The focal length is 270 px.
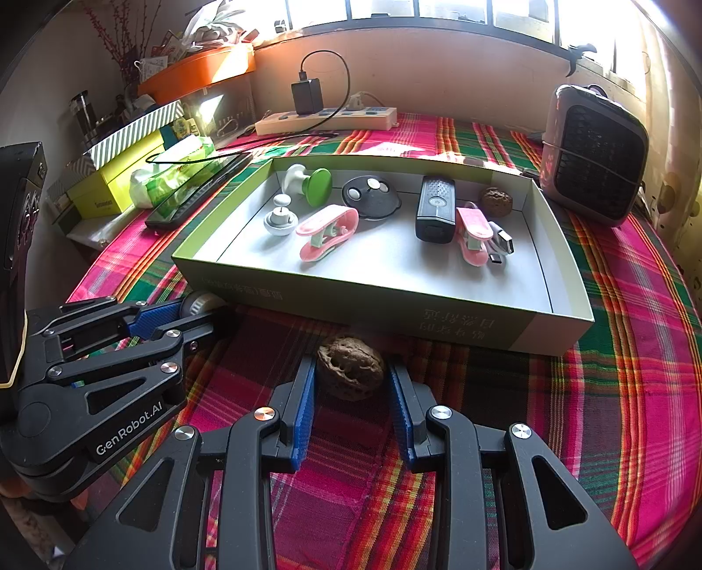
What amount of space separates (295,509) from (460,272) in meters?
0.161

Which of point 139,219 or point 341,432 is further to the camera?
point 139,219

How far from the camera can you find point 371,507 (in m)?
0.088

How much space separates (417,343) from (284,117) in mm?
459

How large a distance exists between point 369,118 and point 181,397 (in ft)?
1.389

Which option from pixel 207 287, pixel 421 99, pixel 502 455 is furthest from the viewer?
pixel 421 99

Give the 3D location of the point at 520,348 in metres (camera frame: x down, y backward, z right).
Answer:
(0.028, -0.119, 0.089)

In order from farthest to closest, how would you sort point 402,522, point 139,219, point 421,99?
1. point 421,99
2. point 139,219
3. point 402,522

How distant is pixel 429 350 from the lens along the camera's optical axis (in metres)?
0.133

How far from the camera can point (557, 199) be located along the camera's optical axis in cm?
20.3

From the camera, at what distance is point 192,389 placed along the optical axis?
0.423 feet

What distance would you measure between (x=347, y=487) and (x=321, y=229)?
14.1cm

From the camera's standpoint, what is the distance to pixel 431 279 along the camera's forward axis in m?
0.161

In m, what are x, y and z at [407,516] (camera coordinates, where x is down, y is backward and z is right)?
(0.093, -0.083, 0.024)

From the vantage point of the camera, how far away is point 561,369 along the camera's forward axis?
0.368 ft

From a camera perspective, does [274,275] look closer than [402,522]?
No

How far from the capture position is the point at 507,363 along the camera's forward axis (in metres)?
0.121

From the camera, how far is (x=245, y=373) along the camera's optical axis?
13.4cm

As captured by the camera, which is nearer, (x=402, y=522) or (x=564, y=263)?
(x=402, y=522)

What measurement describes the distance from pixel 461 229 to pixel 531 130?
44.7 centimetres

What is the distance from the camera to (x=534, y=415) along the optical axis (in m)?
0.101

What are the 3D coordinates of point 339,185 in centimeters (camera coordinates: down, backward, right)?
(-10.1, -23.7, -0.9)

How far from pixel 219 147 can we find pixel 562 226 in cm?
57.0
